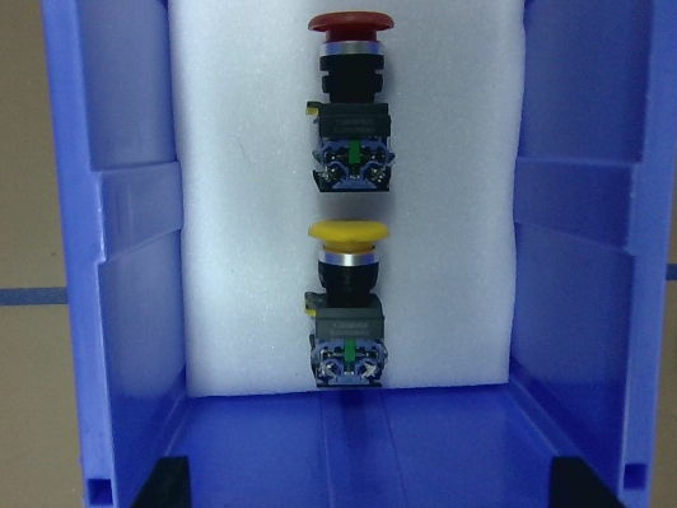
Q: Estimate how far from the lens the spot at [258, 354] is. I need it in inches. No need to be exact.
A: 12 inches
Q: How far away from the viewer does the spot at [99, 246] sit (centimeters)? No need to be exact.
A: 19 centimeters
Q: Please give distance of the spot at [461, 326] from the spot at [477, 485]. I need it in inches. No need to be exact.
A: 4 inches
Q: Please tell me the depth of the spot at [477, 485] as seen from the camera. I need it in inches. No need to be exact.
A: 9 inches
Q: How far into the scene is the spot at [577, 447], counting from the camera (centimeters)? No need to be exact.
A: 24 centimeters
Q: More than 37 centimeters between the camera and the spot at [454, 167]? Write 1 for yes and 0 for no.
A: 0
